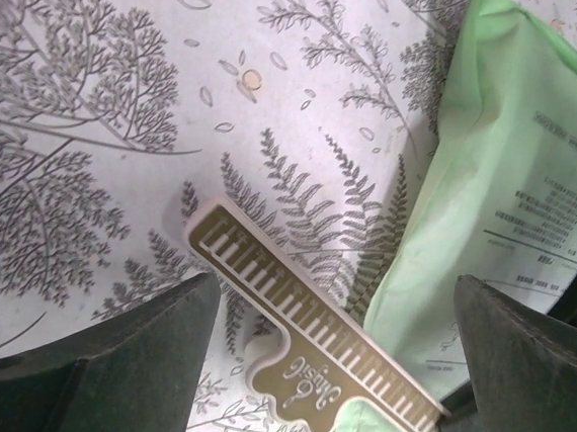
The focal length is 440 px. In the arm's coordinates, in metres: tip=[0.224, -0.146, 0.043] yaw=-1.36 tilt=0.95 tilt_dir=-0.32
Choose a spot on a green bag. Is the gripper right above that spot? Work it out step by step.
Green bag: pixel (539, 172)
Going straight down, the gripper lands at: (320, 278)
Error right in the image ≈ 0.125 m
Error up in the image ≈ 0.042 m
Image right, in the arm's axes = (cos(yaw), sin(yaw)) = (cos(-1.36), sin(-1.36)) = (0.209, -0.978)
Image up, in the arm's axes = (-sin(yaw), cos(yaw)) = (0.978, 0.209)
Move = error right × image right + error up × image up = 0.125 × (0.209, -0.978) + 0.042 × (0.978, 0.209) = (0.067, -0.113) m
Goal = tip + move = (0.224, -0.146) + (0.067, -0.113) = (0.291, -0.259) m
Length of the move = √(0.067² + (-0.113)²) = 0.131 m
Lined up (within 0.02 m)? 0.131 ≥ 0.02, so no
